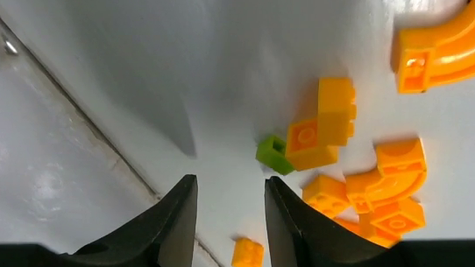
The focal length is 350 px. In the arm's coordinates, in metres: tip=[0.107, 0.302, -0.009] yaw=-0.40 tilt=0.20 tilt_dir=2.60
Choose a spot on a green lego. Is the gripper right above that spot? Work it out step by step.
Green lego: pixel (270, 154)
Spot straight below the gripper: (234, 161)
Offset right in the image ≈ 0.016 m
Offset up in the image ≈ 0.018 m
Image right, in the arm's axes = (cos(yaw), sin(yaw)) = (cos(-0.40), sin(-0.40)) = (0.921, -0.389)
Image up, in the arm's axes = (-sin(yaw), cos(yaw)) = (0.389, 0.921)
Move = offset right × image right + offset up × image up = 0.016 × (0.921, -0.389) + 0.018 × (0.389, 0.921) = (0.022, 0.010) m
Target = tip + move = (0.107, 0.302) + (0.022, 0.010) = (0.129, 0.312) m
Distance to move = √(0.022² + 0.010²) = 0.024 m
Lined up (within 0.02 m)? 0.024 ≥ 0.02, so no
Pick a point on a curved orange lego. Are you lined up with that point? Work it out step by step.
Curved orange lego: pixel (399, 174)
Spot straight below the gripper: (234, 161)
Offset right in the image ≈ 0.065 m
Offset up in the image ≈ 0.019 m (measured in the arm's xy plane; from this camera angle, the point appears below the landing spot)
Image right, in the arm's axes = (cos(yaw), sin(yaw)) = (cos(-0.40), sin(-0.40)) = (0.921, -0.389)
Image up, in the arm's axes = (-sin(yaw), cos(yaw)) = (0.389, 0.921)
Move = offset right × image right + offset up × image up = 0.065 × (0.921, -0.389) + 0.019 × (0.389, 0.921) = (0.067, -0.008) m
Target = tip + move = (0.107, 0.302) + (0.067, -0.008) = (0.174, 0.294) m
Distance to move = √(0.067² + (-0.008)²) = 0.067 m
Lined up (within 0.02 m)? 0.067 ≥ 0.02, so no
